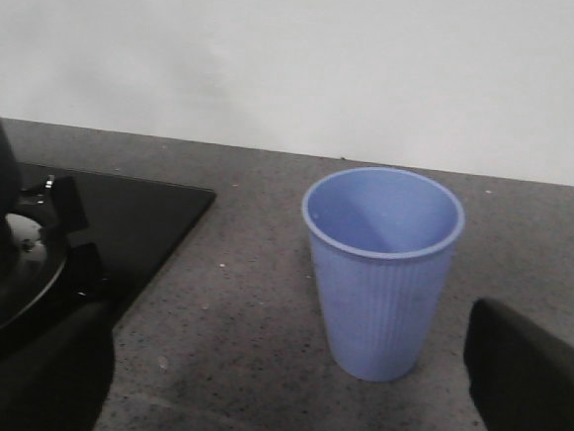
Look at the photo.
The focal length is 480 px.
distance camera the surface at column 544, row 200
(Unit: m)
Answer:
0.432 m
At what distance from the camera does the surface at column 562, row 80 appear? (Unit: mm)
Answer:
400 mm
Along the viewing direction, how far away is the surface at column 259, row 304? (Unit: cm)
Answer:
34.4 cm
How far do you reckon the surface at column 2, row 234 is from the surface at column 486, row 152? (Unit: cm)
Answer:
41.7 cm
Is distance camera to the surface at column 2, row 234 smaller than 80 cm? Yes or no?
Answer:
yes
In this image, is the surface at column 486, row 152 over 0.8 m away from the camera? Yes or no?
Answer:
no
